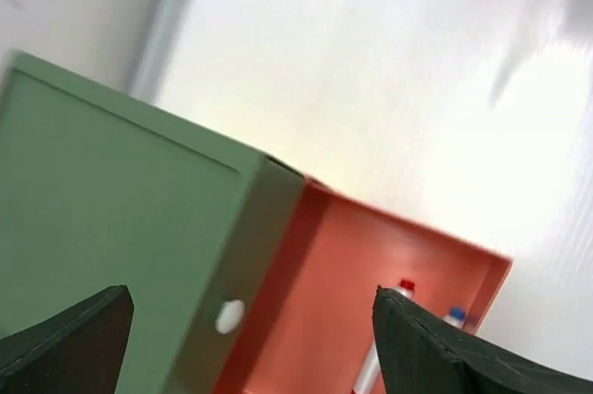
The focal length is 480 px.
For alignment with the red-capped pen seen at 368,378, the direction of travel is right.
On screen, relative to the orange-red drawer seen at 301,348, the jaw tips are higher.
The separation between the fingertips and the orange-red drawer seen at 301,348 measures 23.8 cm.
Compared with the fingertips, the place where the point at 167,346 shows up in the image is lower.
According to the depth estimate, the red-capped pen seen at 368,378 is 35.2 cm from the camera.
